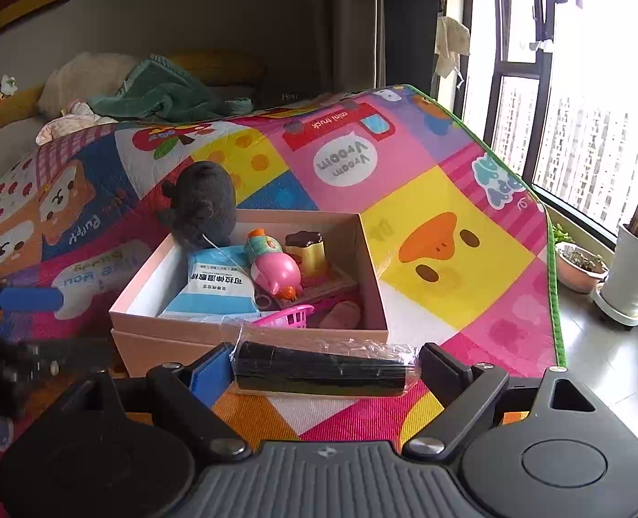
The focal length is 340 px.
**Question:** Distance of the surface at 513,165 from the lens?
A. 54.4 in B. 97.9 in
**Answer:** B

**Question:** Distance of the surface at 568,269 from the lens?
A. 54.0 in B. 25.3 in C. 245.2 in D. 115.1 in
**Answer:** A

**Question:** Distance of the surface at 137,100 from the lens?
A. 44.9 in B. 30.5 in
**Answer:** B

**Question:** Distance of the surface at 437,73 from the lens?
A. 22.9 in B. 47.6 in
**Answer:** B

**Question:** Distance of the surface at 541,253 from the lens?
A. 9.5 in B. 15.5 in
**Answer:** B

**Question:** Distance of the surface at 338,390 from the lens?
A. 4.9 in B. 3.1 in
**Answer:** A

